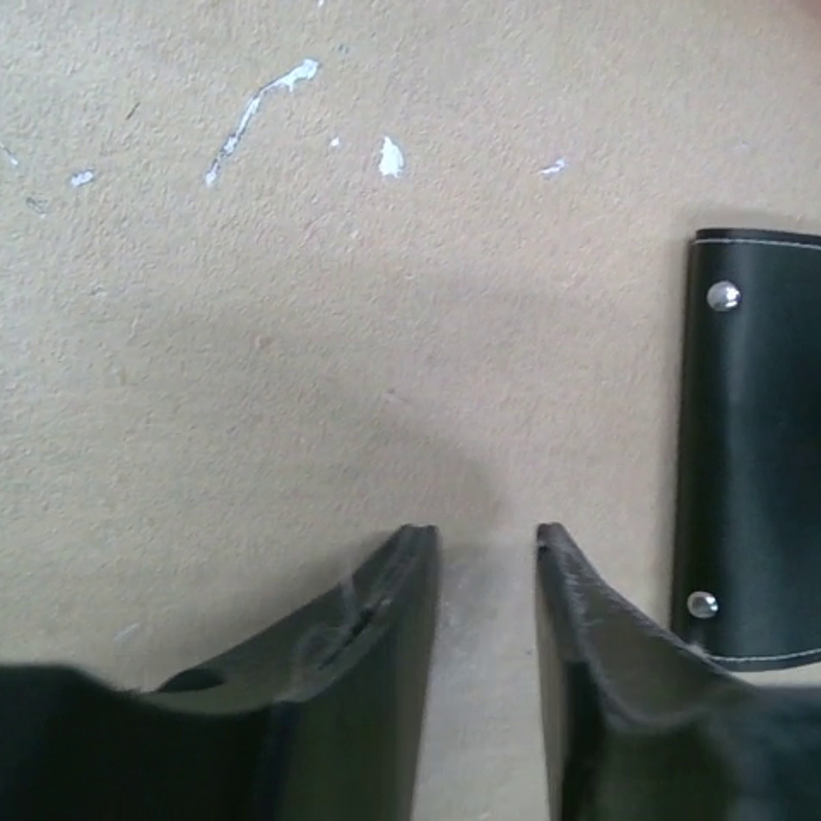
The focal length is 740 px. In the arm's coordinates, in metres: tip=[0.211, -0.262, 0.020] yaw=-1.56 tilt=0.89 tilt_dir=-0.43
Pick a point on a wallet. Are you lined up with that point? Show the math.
Wallet: pixel (820, 428)
Going straight down, the gripper lands at: (460, 531)
Offset right in the picture: about 0.085 m
Offset up in the picture: about 0.021 m
Picture right, in the arm's axes = (cos(yaw), sin(yaw)) = (cos(-1.56), sin(-1.56)) = (0.011, -1.000)
Picture up, in the arm's axes = (-sin(yaw), cos(yaw)) = (1.000, 0.011)
Move = offset right * picture right + offset up * picture up = 0.085 * (0.011, -1.000) + 0.021 * (1.000, 0.011) = (0.022, -0.085) m
New position = tip + move = (0.211, -0.262) + (0.022, -0.085) = (0.233, -0.347) m
Length of the move = sqrt(0.022^2 + (-0.085)^2) = 0.088 m
Lined up (within 0.02 m)? 0.088 >= 0.02, so no
